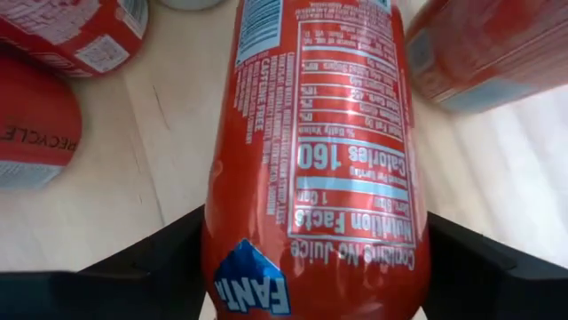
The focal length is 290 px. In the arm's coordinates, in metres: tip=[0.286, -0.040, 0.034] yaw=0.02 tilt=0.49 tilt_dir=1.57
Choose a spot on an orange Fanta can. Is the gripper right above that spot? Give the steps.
Orange Fanta can: pixel (316, 152)
Where the gripper would land: (308, 209)
Gap right in the picture ≈ -0.003 m
Gap up in the picture ≈ 0.015 m
Picture right, in the arm's axes = (cos(yaw), sin(yaw)) = (cos(0.02), sin(0.02)) = (1.000, 0.020)
Picture up, in the arm's axes = (-sin(yaw), cos(yaw)) = (-0.020, 1.000)
Move = gap right × picture right + gap up × picture up = -0.003 × (1.000, 0.020) + 0.015 × (-0.020, 1.000) = (-0.003, 0.015) m
New position = tip + move = (0.286, -0.040) + (-0.003, 0.015) = (0.283, -0.025) m
Length of the move = √((-0.003)² + 0.015²) = 0.015 m
Lined up (within 0.02 m)? 0.015 < 0.02, so yes
